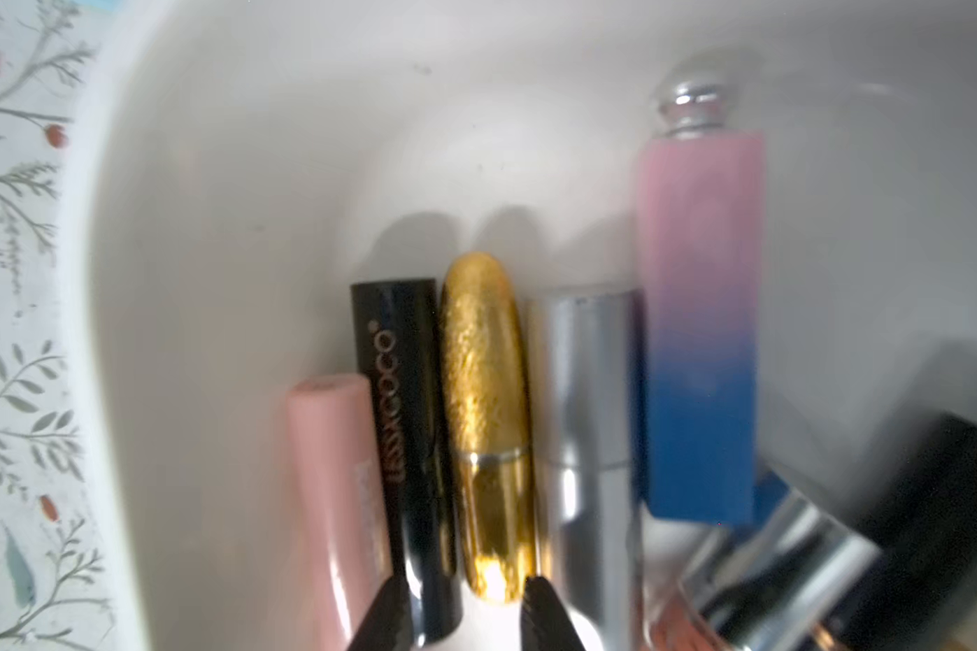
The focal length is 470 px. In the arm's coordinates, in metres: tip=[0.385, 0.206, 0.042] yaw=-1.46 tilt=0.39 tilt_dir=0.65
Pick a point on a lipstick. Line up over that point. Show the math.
Lipstick: at (480, 324)
Spot straight below the gripper: (485, 572)
Offset right in the picture ≈ -0.001 m
Offset up in the picture ≈ 0.052 m
Picture right, in the arm's axes = (cos(yaw), sin(yaw)) = (cos(-1.46), sin(-1.46)) = (0.111, -0.994)
Picture up, in the arm's axes = (-sin(yaw), cos(yaw)) = (0.994, 0.111)
Move = offset right × picture right + offset up × picture up = -0.001 × (0.111, -0.994) + 0.052 × (0.994, 0.111) = (0.052, 0.007) m
New position = tip + move = (0.385, 0.206) + (0.052, 0.007) = (0.437, 0.213) m
Distance to move = √(0.052² + 0.007²) = 0.052 m
Lined up before moving (within 0.02 m)? 0.052 ≥ 0.02, so no
